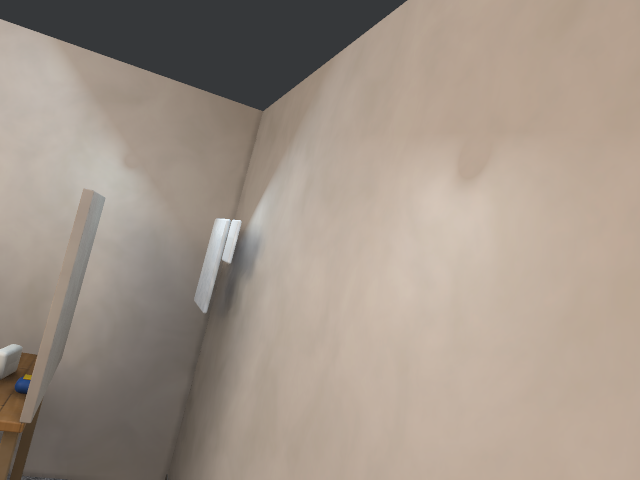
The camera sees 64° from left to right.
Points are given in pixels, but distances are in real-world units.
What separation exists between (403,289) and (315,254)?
0.654 m

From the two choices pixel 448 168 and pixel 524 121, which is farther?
pixel 448 168

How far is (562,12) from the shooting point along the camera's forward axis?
0.960 metres

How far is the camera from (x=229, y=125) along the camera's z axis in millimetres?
3388

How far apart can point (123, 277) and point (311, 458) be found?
2.150 m

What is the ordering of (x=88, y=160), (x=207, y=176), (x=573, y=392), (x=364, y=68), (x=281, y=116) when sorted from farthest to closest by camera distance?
(x=207, y=176), (x=88, y=160), (x=281, y=116), (x=364, y=68), (x=573, y=392)

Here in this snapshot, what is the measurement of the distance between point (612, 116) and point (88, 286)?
3032 millimetres

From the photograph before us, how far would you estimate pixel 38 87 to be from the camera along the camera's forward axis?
3000 mm

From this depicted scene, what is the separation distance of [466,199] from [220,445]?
1813 mm

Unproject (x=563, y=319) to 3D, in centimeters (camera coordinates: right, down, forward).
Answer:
(37.0, 12.1, 78.5)

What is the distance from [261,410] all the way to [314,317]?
0.512 m

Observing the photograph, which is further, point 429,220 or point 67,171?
point 67,171

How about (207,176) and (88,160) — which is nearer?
(88,160)

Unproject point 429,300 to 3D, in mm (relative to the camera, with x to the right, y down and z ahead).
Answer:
(238, 132, 1124)

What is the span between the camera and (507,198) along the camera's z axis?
97.2 cm

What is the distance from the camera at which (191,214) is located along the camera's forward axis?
3.333 metres

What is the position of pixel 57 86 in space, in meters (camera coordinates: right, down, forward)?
(-1.541, -0.901, 3.033)

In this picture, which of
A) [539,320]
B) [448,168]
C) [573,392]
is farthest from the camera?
[448,168]

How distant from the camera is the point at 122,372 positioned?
3.235 metres

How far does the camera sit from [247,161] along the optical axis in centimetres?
344.1

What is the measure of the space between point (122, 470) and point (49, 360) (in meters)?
1.622

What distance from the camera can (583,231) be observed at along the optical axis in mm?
792

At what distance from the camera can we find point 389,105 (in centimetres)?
157.9
